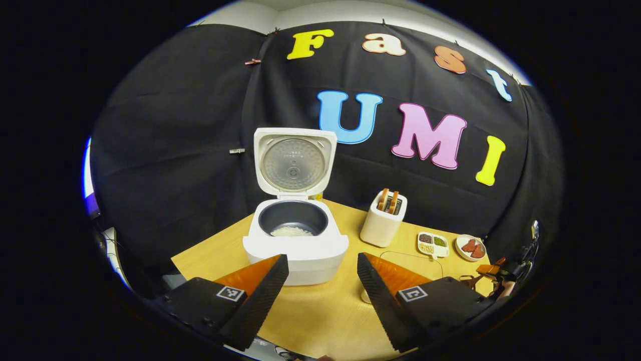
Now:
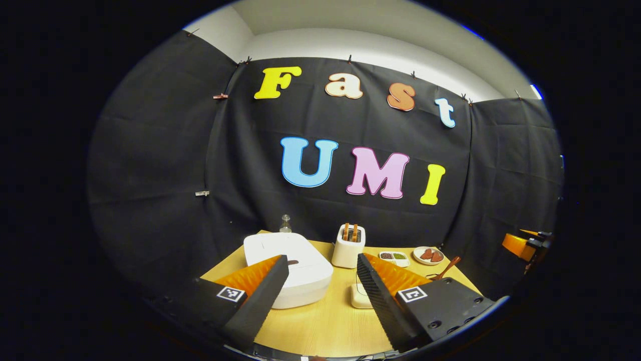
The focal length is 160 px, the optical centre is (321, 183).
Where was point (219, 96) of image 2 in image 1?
[251, 61]
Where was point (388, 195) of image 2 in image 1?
[441, 163]
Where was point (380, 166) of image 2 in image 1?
[433, 127]
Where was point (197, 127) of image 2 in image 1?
[228, 89]
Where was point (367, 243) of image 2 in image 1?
[407, 218]
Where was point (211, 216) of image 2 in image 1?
[245, 174]
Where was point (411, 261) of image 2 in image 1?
[450, 252]
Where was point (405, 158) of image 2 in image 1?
[462, 123]
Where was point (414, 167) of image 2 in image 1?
[472, 135]
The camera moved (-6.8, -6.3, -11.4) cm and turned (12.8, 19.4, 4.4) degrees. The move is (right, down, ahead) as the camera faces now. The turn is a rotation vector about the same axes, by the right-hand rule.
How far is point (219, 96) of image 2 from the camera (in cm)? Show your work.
Same point in image 1: (251, 61)
Lens distortion: too large to triangulate
Depth by eye ≈ 75.4 cm
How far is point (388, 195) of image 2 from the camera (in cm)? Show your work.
Same point in image 1: (441, 163)
Lens distortion: too large to triangulate
Depth by eye ≈ 86.1 cm
